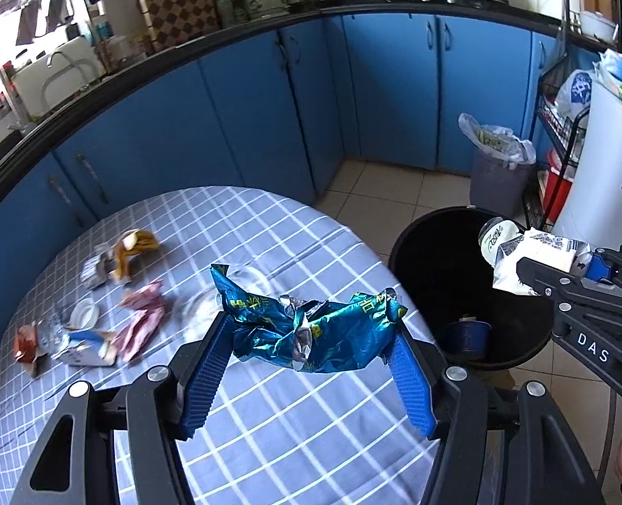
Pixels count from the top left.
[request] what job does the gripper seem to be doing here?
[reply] it looks like it's clearing wrappers and other rubbish off the table into a bin.
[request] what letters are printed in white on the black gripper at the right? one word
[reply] das
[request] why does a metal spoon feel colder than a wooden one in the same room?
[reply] metal conducts heat away from your hand faster than wood does.
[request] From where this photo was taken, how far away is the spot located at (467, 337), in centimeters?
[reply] 41.3 cm
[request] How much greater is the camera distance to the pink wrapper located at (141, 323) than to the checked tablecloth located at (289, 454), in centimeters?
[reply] 7.8 cm
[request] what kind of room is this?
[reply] it looks like a kitchen with blue cupboards and a tiled floor.
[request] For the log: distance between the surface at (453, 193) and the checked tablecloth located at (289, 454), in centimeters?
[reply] 126.9 cm
